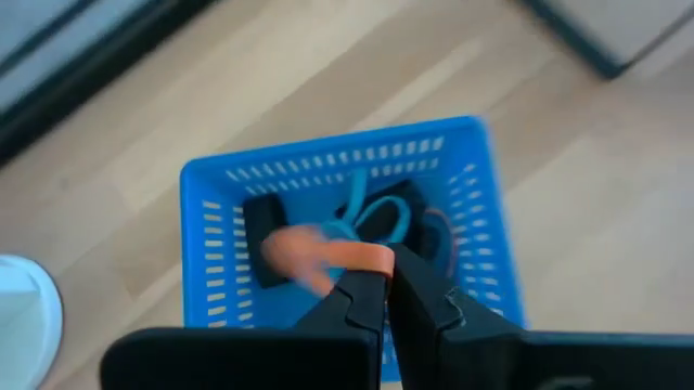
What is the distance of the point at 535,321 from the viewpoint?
0.650 ft

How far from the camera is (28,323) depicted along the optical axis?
0.743 ft

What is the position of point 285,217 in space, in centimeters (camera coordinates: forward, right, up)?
(22.1, -4.1, -1.2)

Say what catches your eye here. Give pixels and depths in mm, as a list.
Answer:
- tray (217, 260): 190 mm

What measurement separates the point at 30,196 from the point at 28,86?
3.18 inches

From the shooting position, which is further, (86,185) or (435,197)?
(86,185)

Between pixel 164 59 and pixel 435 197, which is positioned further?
pixel 164 59

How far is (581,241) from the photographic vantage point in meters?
0.202

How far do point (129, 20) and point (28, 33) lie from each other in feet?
0.302

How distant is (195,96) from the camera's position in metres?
0.251

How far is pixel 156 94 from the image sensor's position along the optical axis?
25.5 cm

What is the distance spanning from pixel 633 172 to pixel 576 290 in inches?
3.08

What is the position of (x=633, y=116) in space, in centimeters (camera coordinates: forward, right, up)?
(21.0, 17.2, 5.0)

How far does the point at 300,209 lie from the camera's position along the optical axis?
0.738 feet

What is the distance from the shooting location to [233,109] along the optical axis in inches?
9.66

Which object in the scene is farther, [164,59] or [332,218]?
[164,59]

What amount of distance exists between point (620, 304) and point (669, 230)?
51 mm

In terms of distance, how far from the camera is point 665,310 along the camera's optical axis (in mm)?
191
